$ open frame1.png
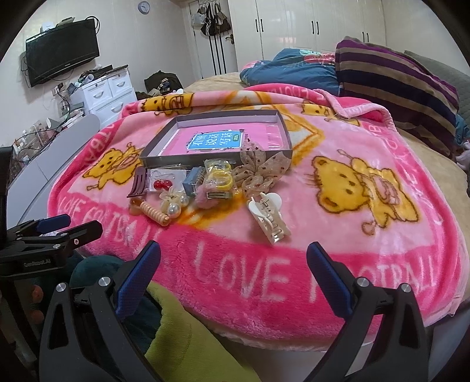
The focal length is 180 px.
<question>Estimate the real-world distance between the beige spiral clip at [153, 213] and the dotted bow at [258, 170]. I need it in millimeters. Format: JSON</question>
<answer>{"estimate_mm": 176}</answer>
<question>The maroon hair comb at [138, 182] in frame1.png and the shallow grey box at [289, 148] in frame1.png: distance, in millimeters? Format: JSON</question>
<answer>{"estimate_mm": 295}</answer>
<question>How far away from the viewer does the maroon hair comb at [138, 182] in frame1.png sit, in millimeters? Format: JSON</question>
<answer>{"estimate_mm": 312}</answer>
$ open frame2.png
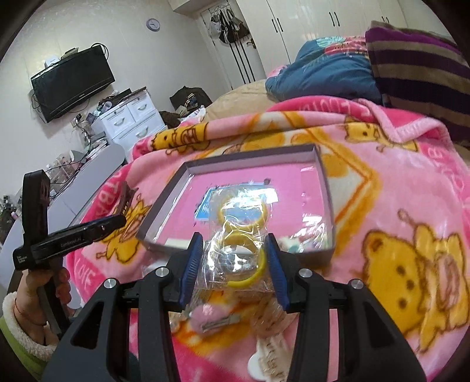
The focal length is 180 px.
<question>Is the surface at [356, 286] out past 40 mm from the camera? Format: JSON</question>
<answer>{"estimate": true}</answer>
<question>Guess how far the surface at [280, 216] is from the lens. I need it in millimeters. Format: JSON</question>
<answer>{"estimate_mm": 262}</answer>
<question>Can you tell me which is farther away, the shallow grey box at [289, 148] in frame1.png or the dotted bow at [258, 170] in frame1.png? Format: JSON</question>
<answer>{"estimate": "shallow grey box"}</answer>
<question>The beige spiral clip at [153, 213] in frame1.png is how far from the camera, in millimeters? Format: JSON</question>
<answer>{"estimate_mm": 255}</answer>
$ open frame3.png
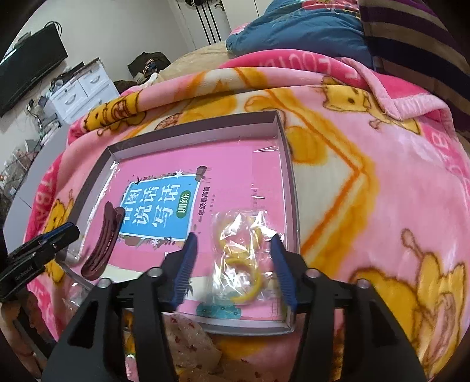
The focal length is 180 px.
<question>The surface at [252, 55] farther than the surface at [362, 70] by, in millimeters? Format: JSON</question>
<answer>{"estimate_mm": 88}</answer>
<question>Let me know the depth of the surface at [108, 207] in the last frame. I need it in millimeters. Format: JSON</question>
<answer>{"estimate_mm": 189}</answer>
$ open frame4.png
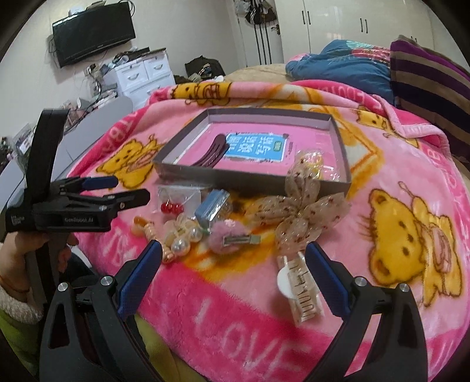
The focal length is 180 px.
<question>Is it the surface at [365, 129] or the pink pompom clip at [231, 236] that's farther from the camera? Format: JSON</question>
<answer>{"estimate": "surface at [365, 129]"}</answer>
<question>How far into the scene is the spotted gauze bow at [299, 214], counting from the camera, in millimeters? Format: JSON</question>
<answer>{"estimate_mm": 185}</answer>
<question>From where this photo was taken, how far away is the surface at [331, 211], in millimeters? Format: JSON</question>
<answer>{"estimate_mm": 163}</answer>
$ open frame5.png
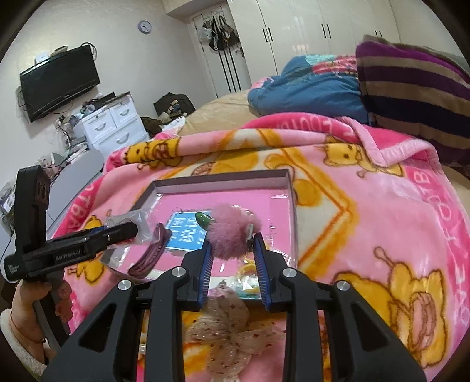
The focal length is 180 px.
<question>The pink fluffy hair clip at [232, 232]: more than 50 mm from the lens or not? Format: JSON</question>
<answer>{"estimate": true}</answer>
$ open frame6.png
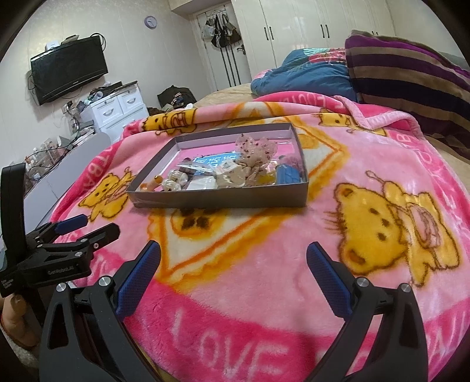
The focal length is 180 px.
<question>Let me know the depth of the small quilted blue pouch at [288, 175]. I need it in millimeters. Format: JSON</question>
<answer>{"estimate_mm": 234}</answer>
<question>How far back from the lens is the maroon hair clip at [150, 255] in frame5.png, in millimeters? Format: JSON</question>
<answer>{"estimate_mm": 264}</answer>
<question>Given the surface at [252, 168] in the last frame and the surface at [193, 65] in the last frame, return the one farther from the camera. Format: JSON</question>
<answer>{"estimate": "surface at [193, 65] in the last frame"}</answer>
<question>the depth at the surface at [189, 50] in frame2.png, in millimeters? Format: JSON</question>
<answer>{"estimate_mm": 2116}</answer>
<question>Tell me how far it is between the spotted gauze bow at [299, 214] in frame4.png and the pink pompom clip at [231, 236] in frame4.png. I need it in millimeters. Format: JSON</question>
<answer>{"estimate_mm": 76}</answer>
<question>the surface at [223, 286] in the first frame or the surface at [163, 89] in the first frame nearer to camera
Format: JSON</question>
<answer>{"estimate": "surface at [223, 286] in the first frame"}</answer>
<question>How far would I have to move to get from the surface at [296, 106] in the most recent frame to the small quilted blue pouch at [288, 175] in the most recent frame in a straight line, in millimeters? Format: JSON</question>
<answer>{"estimate_mm": 353}</answer>
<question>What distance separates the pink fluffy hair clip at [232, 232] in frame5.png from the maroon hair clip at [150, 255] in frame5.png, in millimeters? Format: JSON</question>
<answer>{"estimate_mm": 218}</answer>
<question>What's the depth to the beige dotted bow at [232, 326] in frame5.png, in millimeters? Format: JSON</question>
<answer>{"estimate_mm": 139}</answer>
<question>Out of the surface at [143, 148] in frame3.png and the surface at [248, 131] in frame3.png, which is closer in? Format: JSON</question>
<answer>{"estimate": "surface at [248, 131] in frame3.png"}</answer>
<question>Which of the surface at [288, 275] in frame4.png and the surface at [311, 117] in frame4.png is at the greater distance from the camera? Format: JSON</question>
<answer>{"estimate": "surface at [311, 117] in frame4.png"}</answer>
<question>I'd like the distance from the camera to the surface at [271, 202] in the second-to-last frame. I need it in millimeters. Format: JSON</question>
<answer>{"estimate_mm": 309}</answer>
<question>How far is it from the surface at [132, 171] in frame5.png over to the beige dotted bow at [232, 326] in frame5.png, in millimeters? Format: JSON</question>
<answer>{"estimate_mm": 496}</answer>
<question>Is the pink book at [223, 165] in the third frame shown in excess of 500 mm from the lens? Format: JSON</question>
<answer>{"estimate": false}</answer>
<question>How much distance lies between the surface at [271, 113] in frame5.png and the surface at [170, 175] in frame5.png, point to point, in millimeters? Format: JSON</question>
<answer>{"estimate_mm": 394}</answer>
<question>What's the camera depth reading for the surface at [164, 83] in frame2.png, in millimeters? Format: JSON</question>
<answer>{"estimate_mm": 1843}</answer>
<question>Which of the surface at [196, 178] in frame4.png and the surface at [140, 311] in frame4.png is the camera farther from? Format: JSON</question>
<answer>{"estimate": "surface at [196, 178] in frame4.png"}</answer>
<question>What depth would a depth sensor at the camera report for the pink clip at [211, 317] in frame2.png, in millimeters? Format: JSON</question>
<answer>{"estimate_mm": 155}</answer>
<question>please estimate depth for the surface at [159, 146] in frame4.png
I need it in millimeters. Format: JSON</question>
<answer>{"estimate_mm": 398}</answer>
